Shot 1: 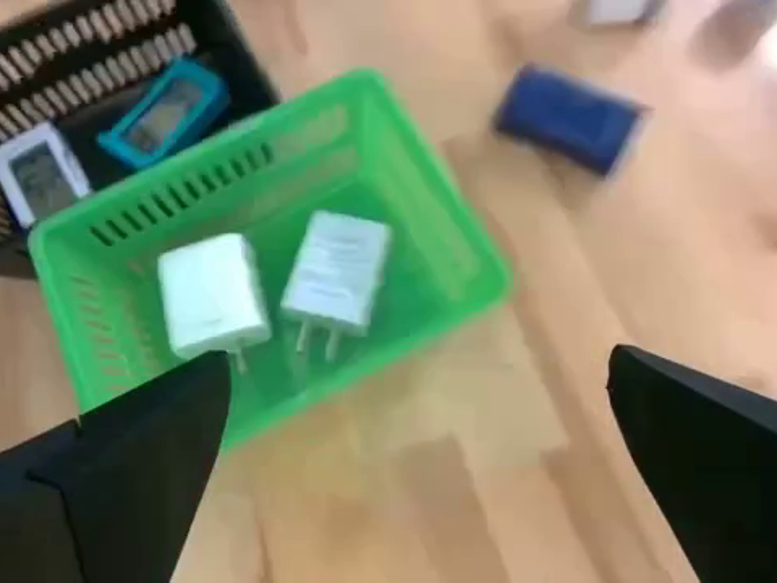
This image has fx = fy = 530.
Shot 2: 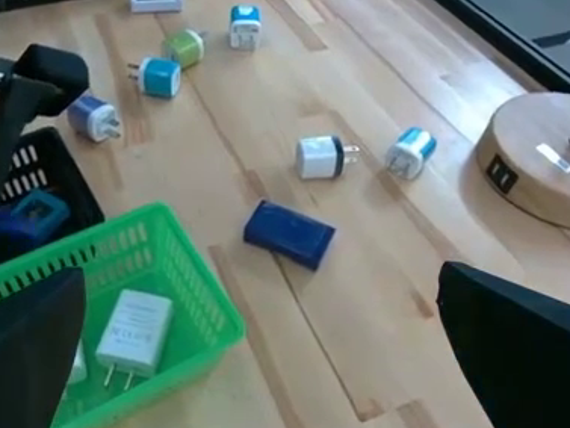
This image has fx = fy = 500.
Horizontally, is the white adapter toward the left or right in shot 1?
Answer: left
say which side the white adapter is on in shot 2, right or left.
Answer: left
